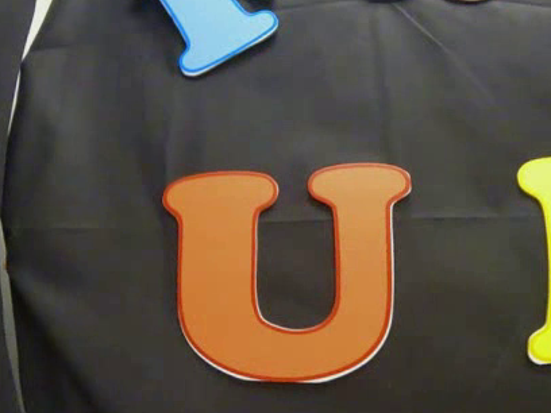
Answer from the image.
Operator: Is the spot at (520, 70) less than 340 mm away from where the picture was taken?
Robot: Nope.
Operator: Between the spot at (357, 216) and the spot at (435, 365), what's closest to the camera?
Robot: spot at (435, 365)
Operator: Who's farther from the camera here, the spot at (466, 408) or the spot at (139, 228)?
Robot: spot at (139, 228)
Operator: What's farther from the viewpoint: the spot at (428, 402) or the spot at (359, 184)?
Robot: spot at (359, 184)
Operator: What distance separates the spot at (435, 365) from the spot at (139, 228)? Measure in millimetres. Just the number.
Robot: 384
